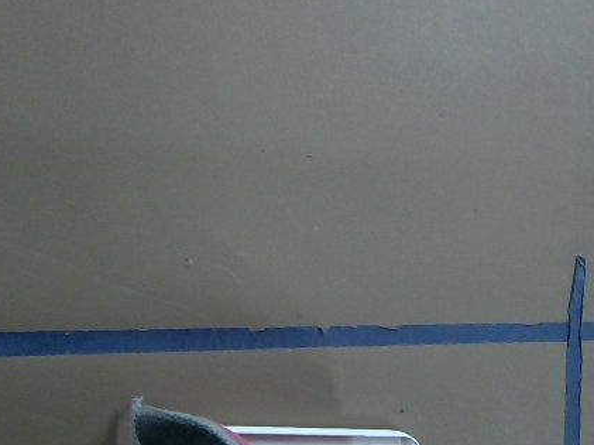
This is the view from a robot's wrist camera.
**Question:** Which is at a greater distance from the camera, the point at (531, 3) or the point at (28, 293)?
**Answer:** the point at (531, 3)

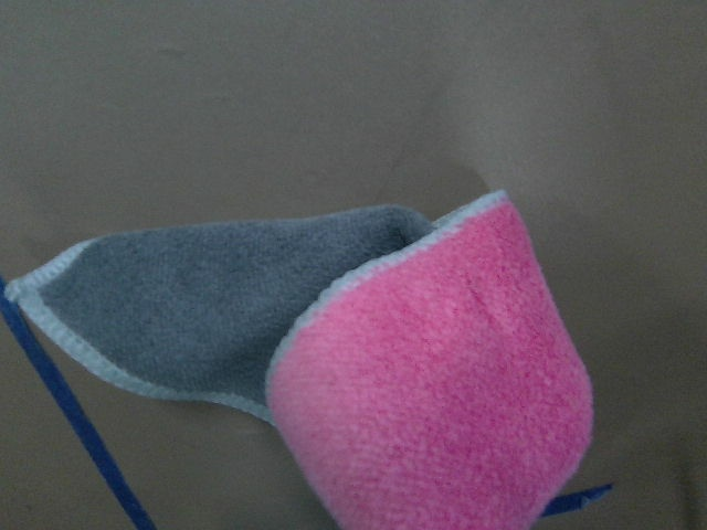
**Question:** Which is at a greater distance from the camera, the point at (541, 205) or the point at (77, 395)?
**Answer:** the point at (77, 395)

